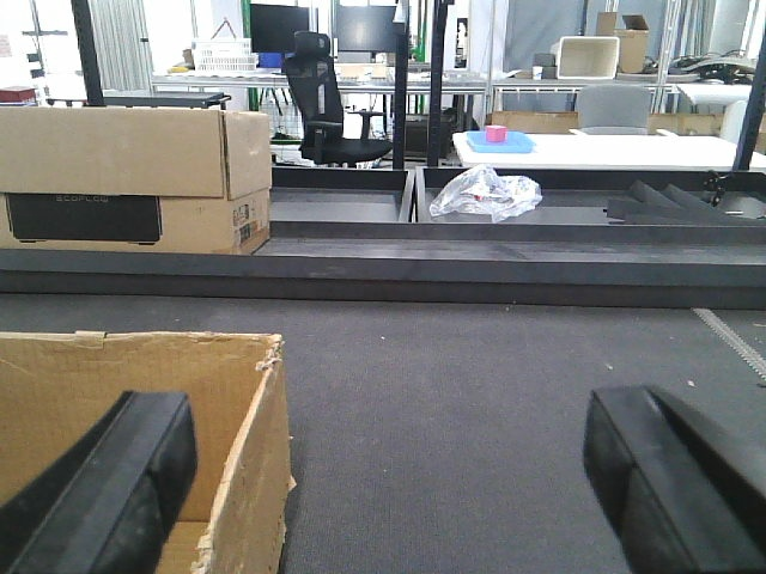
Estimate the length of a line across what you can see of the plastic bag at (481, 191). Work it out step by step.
Actual size: about 26.2 cm
Endpoints: (445, 188), (541, 198)
Size in the image = sqrt((541 - 445)^2 + (198 - 188)^2) = 97 px
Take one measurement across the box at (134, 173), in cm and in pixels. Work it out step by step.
Actual size: about 22.0 cm
Endpoints: (133, 250), (135, 109)
Size in the image = sqrt((135 - 133)^2 + (250 - 109)^2) = 141 px
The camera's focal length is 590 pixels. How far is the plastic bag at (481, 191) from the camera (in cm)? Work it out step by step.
Depth = focal length * actual size / size in the image = 590 * 26.2 / 97 = 159.4 cm
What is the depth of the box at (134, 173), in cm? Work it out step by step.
Depth = focal length * actual size / size in the image = 590 * 22.0 / 141 = 92.1 cm
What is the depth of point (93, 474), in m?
0.082
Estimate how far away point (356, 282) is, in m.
0.937
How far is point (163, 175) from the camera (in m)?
0.904
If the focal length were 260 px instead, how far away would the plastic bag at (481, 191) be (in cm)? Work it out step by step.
Depth = focal length * actual size / size in the image = 260 * 26.2 / 97 = 70.2 cm
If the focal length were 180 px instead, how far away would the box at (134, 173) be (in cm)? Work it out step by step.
Depth = focal length * actual size / size in the image = 180 * 22.0 / 141 = 28.1 cm
